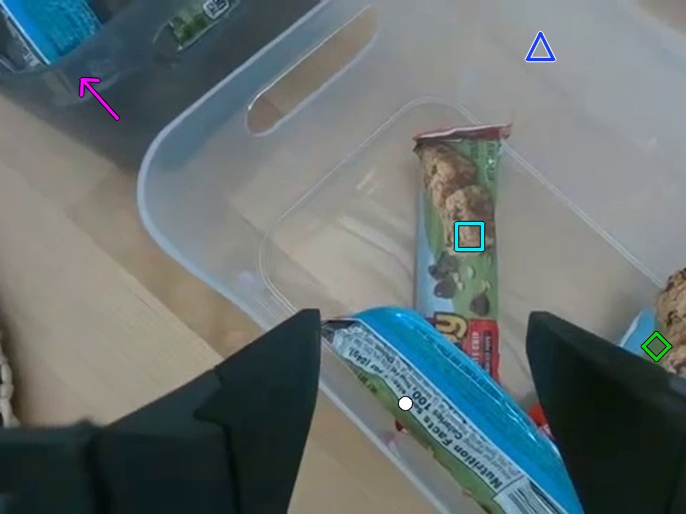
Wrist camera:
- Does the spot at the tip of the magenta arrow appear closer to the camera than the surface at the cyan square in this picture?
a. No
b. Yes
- b. Yes
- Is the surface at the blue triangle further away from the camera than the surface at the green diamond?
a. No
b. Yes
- b. Yes
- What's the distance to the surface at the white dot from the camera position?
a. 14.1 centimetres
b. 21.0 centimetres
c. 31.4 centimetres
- a. 14.1 centimetres
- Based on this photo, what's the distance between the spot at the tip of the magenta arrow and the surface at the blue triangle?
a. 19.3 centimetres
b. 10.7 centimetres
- a. 19.3 centimetres
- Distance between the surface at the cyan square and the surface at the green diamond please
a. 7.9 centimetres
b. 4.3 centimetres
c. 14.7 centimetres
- a. 7.9 centimetres
